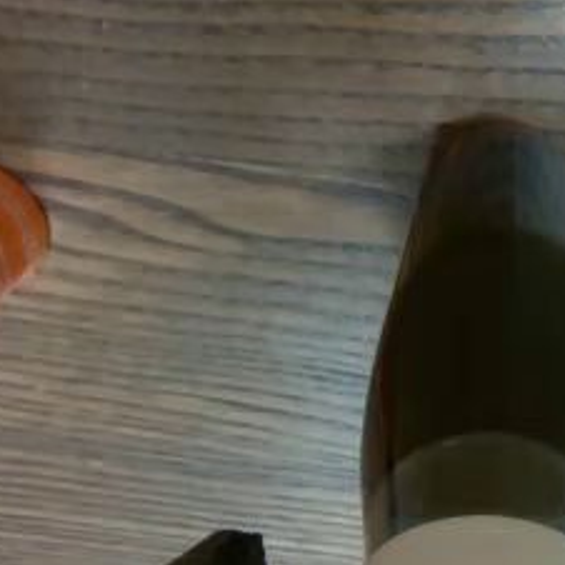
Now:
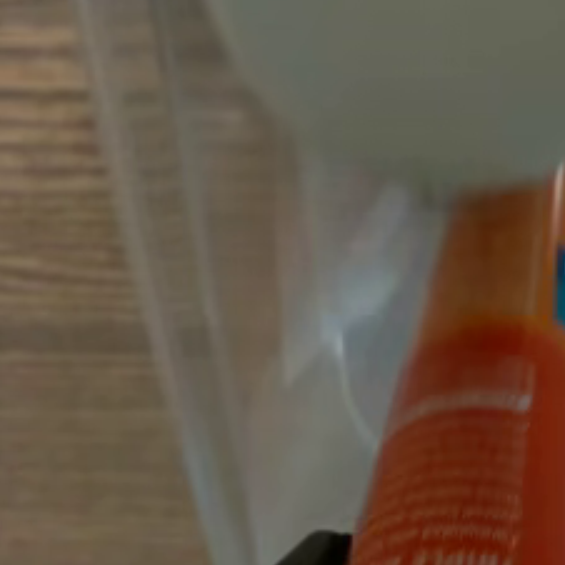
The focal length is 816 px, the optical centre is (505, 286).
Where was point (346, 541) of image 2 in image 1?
on the gripper
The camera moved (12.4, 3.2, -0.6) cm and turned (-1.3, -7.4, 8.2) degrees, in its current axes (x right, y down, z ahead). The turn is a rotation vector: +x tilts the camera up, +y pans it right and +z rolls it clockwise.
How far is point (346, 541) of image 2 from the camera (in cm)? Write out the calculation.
Match in image 1: it moves with the camera, so can't triangulate
Depth ≈ 9.3 cm
